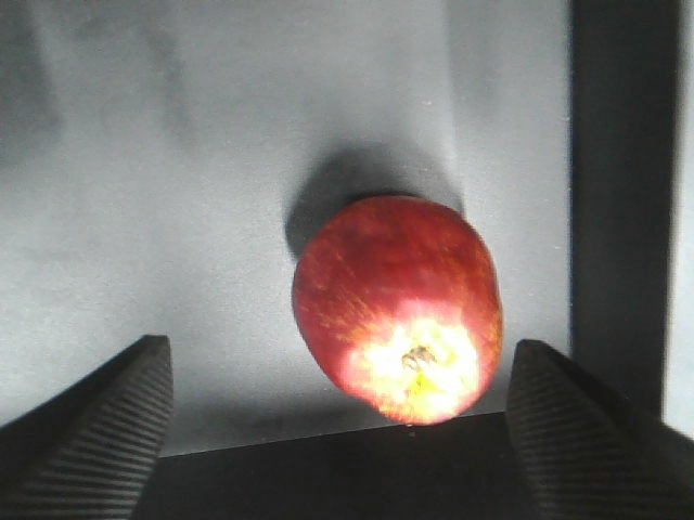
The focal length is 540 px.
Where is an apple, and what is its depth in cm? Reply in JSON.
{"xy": [396, 291], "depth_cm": 16.0}
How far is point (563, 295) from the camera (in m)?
0.242
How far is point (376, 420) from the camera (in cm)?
26.1
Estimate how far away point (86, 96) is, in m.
0.206
